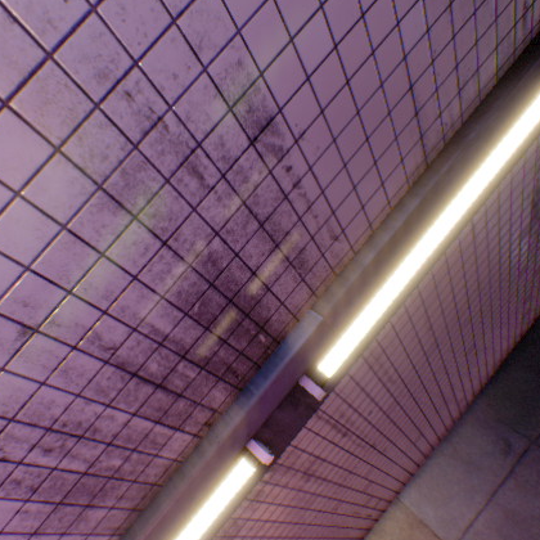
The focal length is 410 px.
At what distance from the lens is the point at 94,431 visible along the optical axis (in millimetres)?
1392

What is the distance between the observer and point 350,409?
9.52ft

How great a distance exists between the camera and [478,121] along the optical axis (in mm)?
2078

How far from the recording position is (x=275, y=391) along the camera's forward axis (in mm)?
1914

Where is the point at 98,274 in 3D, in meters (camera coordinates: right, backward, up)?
(-0.49, -1.13, -0.01)

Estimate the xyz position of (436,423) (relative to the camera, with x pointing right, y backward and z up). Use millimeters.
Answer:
(1837, -4827, -1726)

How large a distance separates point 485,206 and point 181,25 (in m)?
2.41

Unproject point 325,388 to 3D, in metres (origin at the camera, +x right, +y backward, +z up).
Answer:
(0.31, -2.44, -0.69)

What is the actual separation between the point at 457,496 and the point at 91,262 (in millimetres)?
5441

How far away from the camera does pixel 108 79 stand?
93 cm

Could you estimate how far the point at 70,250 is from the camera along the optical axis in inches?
41.0

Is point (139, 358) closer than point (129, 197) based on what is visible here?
No

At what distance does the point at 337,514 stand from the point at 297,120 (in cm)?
383

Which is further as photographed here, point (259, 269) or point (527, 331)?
point (527, 331)

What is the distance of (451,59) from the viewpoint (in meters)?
1.81

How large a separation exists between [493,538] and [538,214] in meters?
3.57

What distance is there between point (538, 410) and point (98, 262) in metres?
5.65

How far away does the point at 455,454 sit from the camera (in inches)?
207

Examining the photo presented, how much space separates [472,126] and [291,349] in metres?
1.37

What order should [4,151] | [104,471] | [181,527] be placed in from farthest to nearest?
[181,527], [104,471], [4,151]

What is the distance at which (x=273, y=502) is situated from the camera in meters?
2.77

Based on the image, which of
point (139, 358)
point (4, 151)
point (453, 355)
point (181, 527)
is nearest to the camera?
point (4, 151)

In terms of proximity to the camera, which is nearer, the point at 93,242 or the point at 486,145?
the point at 93,242
